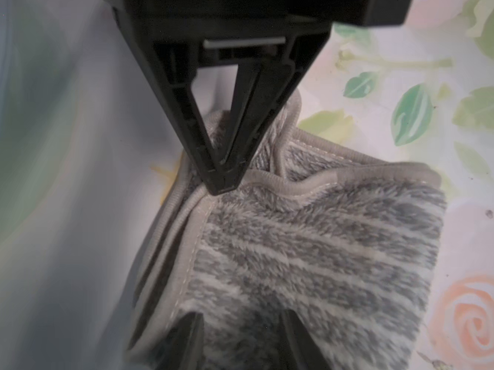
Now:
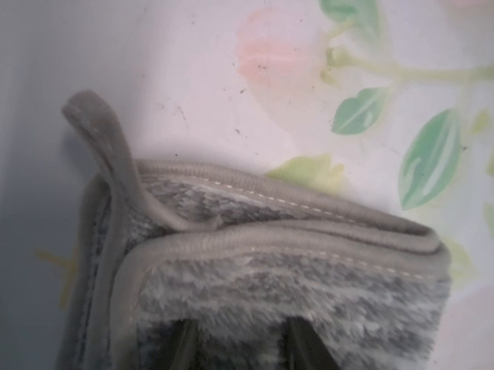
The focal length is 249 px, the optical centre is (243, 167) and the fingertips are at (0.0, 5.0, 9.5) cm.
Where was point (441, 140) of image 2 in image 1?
[417, 102]
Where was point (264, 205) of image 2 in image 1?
[305, 150]
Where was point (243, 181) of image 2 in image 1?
[293, 132]
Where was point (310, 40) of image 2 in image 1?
[328, 46]
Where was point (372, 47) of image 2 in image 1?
[367, 50]
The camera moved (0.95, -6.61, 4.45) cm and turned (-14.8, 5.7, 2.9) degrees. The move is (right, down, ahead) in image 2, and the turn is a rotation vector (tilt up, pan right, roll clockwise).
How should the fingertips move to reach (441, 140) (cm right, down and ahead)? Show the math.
Match in image 1: (417, 102)
Lens distortion: small
With the camera's turn undone = (417, 102) rotated by (14.8, -5.7, -2.9) degrees = (394, 25)
Parallax in y = 25 - 140 = -115 px
Pixels from centre = 25 - 167 = -142 px
Depth = (focal length · move down - pixels from centre · move ahead) / parallax = (249 · (-6.61) - (-142) · 4.45) / (-115) = (-1645.89 - (-631.9)) / (-115) = -1013.99 / (-115) = 8.8 cm
Right of the camera = (x - centre x) · depth / focal length = (441 - 243) · 8.8 / 249 = 7.0 cm
Down from the camera = (y - centre y) · depth / focal length = (140 - 167) · 8.8 / 249 = -1.0 cm
Offset = (right, down, depth) - fingertips = (7.0, -1.0, 8.8) - (0.0, 5.0, 9.5) = (7.0, -6.0, -0.7) cm
Would closing now pinch that exact spot? no
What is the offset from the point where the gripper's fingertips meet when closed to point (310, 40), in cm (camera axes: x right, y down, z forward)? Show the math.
Match in image 1: (328, 46)
Lens distortion: small, but non-square pixels can throw off triangulation
Depth by eye ≈ 8.9 cm
Right of the camera ≈ 2.4 cm
Down from the camera ≈ -4.3 cm
Offset = (right, down, depth) - fingertips = (2.4, -4.3, 8.9) - (0.0, 5.0, 9.5) = (2.4, -9.3, -0.6) cm
Would closing now pinch that exact spot? no
